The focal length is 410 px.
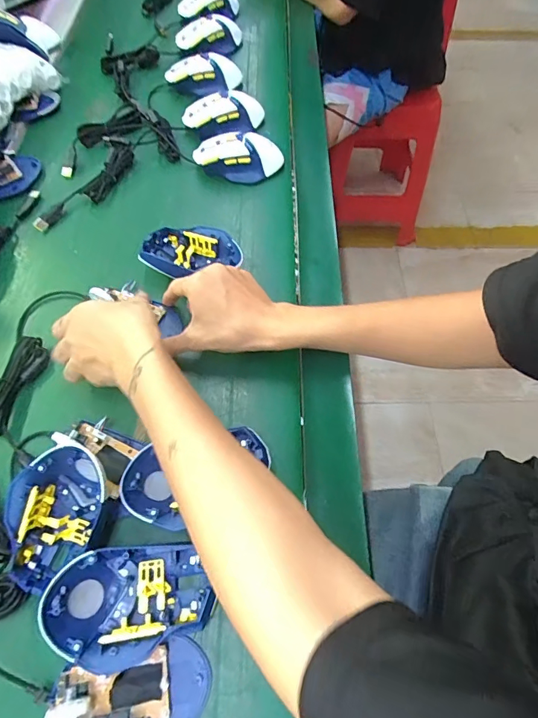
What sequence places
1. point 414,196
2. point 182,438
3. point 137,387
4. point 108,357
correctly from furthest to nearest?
1. point 414,196
2. point 108,357
3. point 137,387
4. point 182,438

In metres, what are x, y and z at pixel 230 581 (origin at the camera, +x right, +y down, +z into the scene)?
(-0.019, 0.111, 0.213)

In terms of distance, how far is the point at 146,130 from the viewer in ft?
1.914

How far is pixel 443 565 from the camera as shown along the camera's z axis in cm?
37.6

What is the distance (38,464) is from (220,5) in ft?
2.720

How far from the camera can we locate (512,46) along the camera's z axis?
195.0cm

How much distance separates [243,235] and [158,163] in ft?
0.604

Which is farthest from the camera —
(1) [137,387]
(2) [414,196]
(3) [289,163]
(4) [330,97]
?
(2) [414,196]

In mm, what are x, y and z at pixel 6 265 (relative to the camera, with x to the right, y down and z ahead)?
(-309, -112, 496)

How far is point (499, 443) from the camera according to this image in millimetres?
1104

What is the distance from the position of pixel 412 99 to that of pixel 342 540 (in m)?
1.128

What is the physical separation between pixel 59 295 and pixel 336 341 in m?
0.316

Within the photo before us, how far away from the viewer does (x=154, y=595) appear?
33.9 cm

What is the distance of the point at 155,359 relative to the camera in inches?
11.95

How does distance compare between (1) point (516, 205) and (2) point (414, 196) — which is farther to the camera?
(1) point (516, 205)

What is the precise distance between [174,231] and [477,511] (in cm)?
43.6

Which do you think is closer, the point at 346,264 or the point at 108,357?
the point at 108,357

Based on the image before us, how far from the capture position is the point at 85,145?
59.1 cm

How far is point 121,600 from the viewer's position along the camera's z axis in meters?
0.335

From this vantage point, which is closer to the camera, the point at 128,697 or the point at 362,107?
the point at 128,697

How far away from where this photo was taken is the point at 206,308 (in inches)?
15.61

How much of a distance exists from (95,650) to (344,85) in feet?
3.551

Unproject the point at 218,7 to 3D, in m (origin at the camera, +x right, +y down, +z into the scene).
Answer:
(-0.092, -0.638, 0.726)
